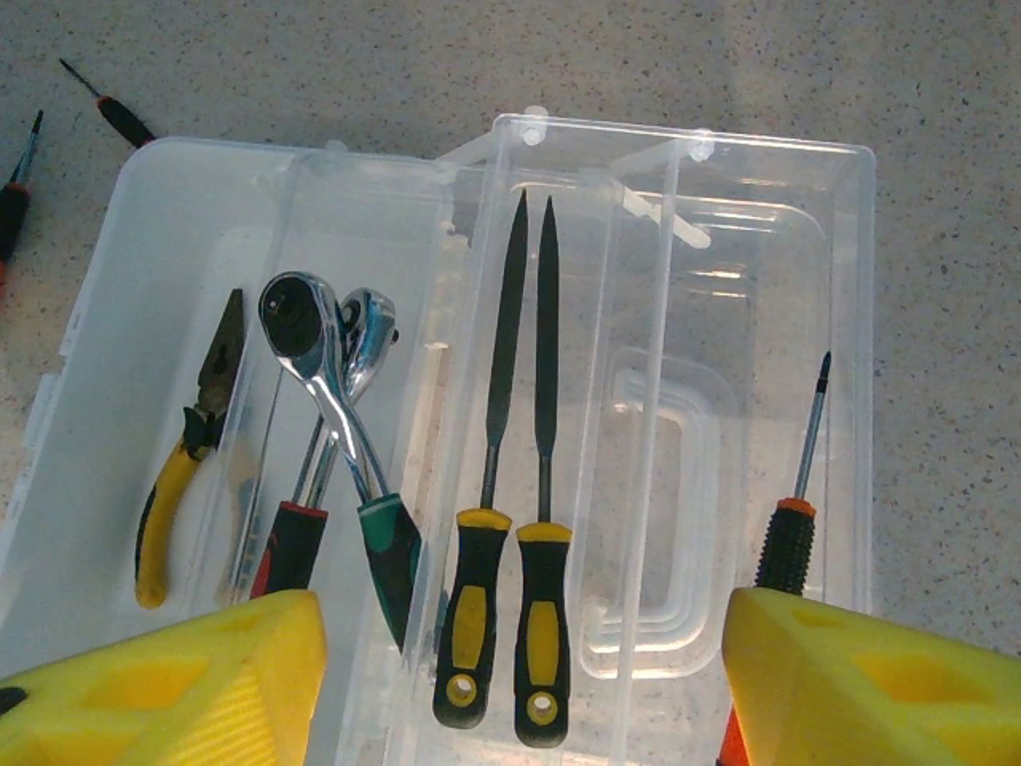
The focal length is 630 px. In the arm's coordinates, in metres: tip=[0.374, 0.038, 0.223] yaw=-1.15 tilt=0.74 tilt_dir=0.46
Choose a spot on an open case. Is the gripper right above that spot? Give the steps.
Open case: at (120, 208)
Where the gripper would land: (533, 596)
Gap right in the image ≈ -0.184 m
Gap up in the image ≈ 0.164 m
Image right, in the arm's axes = (cos(yaw), sin(yaw)) = (cos(-1.15), sin(-1.15)) = (0.408, -0.913)
Image up, in the arm's axes = (-sin(yaw), cos(yaw)) = (0.913, 0.408)
Move = gap right × image right + gap up × image up = -0.184 × (0.408, -0.913) + 0.164 × (0.913, 0.408) = (0.075, 0.235) m
New position = tip + move = (0.374, 0.038) + (0.075, 0.235) = (0.449, 0.273) m
Length of the move = √(0.075² + 0.235²) = 0.247 m
Lined up (within 0.02 m)? 0.247 ≥ 0.02, so no
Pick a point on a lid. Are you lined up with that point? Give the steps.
Lid: at (796, 240)
Where the gripper would land: (533, 596)
Gap right in the image ≈ 0.141 m
Gap up in the image ≈ 0.177 m
Image right, in the arm's axes = (cos(yaw), sin(yaw)) = (cos(-1.15), sin(-1.15)) = (0.408, -0.913)
Image up, in the arm's axes = (-sin(yaw), cos(yaw)) = (0.913, 0.408)
Move = gap right × image right + gap up × image up = 0.141 × (0.408, -0.913) + 0.177 × (0.913, 0.408) = (0.219, -0.057) m
New position = tip + move = (0.374, 0.038) + (0.219, -0.057) = (0.593, -0.019) m
Length of the move = √(0.219² + (-0.057)²) = 0.226 m
Lined up (within 0.02 m)? 0.226 ≥ 0.02, so no
